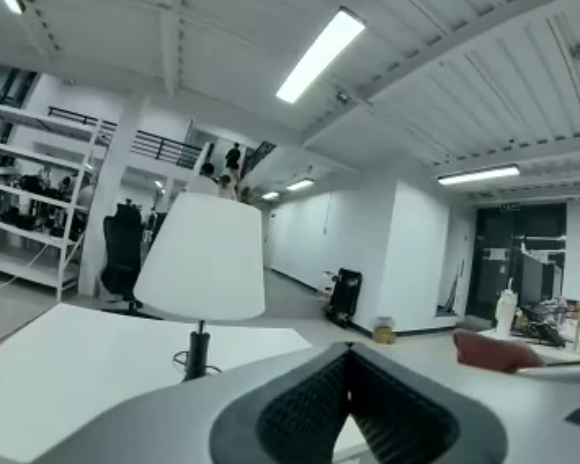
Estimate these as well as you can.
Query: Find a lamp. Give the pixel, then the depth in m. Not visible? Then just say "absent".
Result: (201,258), 0.36 m
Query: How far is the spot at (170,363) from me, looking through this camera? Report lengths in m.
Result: 0.57 m
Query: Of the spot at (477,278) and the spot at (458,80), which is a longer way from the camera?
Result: the spot at (477,278)
